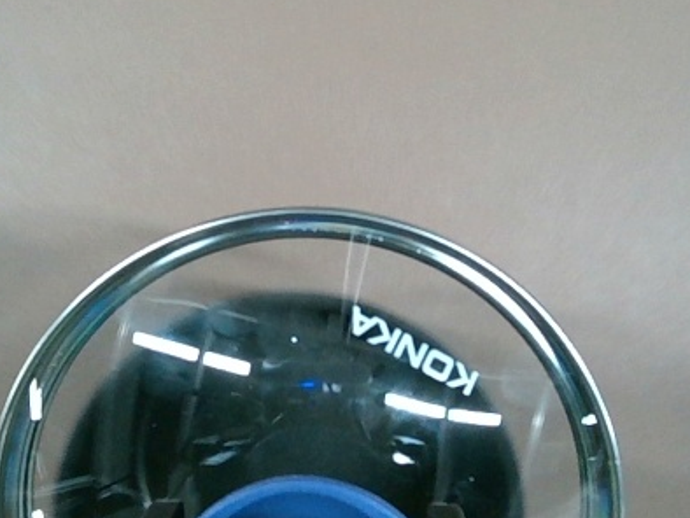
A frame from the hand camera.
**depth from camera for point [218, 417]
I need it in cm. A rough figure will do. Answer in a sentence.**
The distance between the camera and point [218, 417] comes out to 20 cm.

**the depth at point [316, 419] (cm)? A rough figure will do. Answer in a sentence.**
In this image, the depth of point [316, 419] is roughly 21 cm.

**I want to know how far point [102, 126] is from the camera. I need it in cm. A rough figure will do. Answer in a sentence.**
The distance between the camera and point [102, 126] comes out to 31 cm.

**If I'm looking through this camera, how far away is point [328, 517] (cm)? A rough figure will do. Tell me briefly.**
The camera is separated from point [328, 517] by 14 cm.

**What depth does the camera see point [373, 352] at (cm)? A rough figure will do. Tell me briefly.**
The camera is separated from point [373, 352] by 21 cm.

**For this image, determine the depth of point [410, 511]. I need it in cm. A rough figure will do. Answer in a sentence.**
Seen from the camera, point [410, 511] lies at a depth of 21 cm.

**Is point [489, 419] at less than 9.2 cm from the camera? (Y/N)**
N.

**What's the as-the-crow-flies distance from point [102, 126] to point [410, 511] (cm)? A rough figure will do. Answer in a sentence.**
The segment joining point [102, 126] and point [410, 511] has a length of 22 cm.

